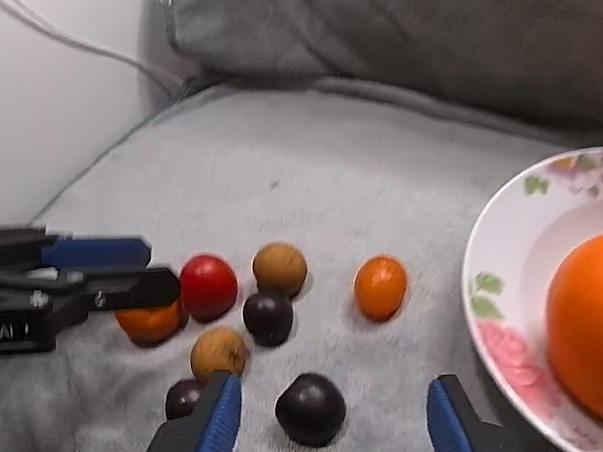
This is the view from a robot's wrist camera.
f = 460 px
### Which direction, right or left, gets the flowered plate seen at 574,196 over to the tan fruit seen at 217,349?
left

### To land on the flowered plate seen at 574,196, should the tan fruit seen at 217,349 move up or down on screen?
up

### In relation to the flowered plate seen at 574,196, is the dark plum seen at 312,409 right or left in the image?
left

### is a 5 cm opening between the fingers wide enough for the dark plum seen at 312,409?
Yes.

